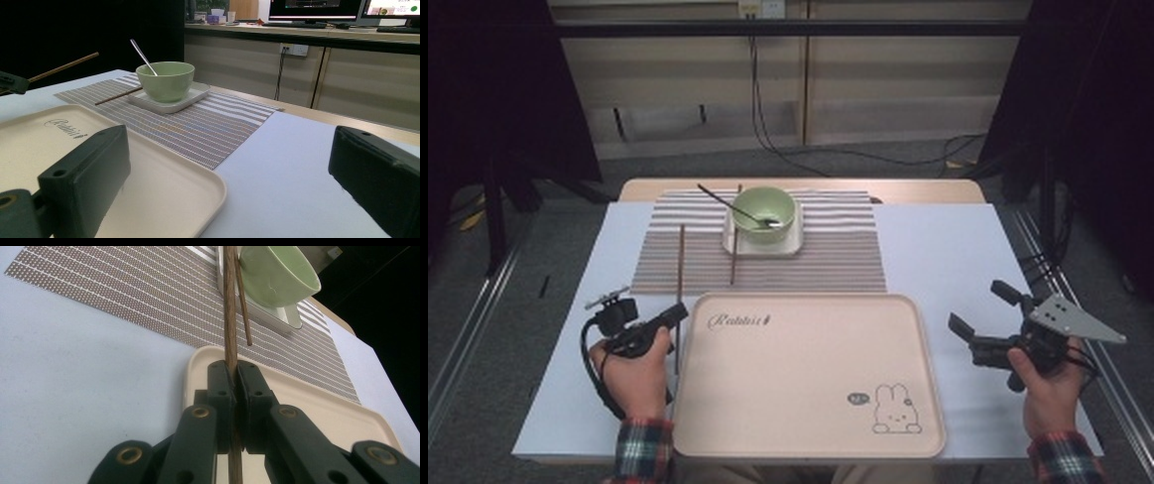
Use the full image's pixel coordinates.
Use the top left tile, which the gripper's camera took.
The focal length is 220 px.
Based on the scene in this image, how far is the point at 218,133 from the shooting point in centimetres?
34.8

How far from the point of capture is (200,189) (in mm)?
236

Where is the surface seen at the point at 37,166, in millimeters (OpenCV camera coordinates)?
(-217, 61, 268)

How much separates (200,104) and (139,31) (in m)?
0.91

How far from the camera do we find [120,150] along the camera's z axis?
3.23 inches

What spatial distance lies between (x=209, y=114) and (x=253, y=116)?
0.08m

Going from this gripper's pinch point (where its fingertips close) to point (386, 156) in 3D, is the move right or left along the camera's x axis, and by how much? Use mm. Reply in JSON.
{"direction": "right", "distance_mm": 47}

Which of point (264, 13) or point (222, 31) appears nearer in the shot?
point (222, 31)

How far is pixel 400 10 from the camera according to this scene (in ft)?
4.32

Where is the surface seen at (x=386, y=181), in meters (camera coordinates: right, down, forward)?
(0.055, 0.020, 0.067)

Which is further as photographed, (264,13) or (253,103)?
(264,13)

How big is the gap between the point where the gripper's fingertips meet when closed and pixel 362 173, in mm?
60

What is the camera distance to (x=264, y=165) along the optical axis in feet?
0.91

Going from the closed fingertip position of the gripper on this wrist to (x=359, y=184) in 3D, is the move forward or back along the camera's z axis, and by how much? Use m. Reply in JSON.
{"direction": "back", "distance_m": 0.035}

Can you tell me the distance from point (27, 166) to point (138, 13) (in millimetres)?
1067

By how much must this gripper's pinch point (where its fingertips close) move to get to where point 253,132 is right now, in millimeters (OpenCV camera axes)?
(63, 16, 238)

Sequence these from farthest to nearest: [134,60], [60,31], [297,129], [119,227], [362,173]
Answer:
[134,60] > [60,31] > [297,129] > [119,227] > [362,173]

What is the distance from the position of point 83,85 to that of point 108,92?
0.10 metres

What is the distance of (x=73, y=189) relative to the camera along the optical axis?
56 millimetres

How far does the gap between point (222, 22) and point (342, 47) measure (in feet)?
4.03

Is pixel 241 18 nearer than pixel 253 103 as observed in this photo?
No

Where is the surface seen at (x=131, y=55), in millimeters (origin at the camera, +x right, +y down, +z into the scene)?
(-421, -340, 1150)

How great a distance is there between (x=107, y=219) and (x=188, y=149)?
0.14 meters

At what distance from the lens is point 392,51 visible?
94.8cm

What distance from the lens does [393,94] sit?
1.20 m

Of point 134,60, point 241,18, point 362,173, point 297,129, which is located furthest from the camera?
point 241,18

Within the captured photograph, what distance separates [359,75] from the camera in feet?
4.13
